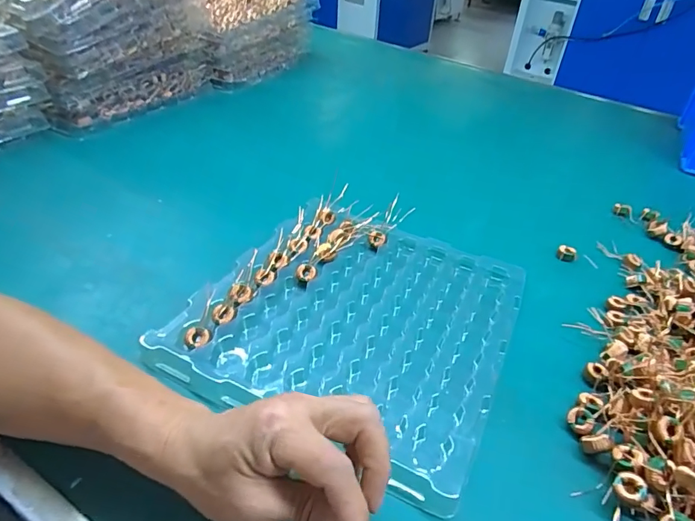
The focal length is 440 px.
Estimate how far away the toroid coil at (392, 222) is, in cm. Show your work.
Edge pixels: (412, 208), (375, 251)
Real size ≈ 7.1 cm
Apparent size = √((412 − 375)² + (251 − 208)²) = 57 px
Depth = focal length × real size ÷ apparent size = 440 × 7.1 ÷ 57 = 54.8 cm
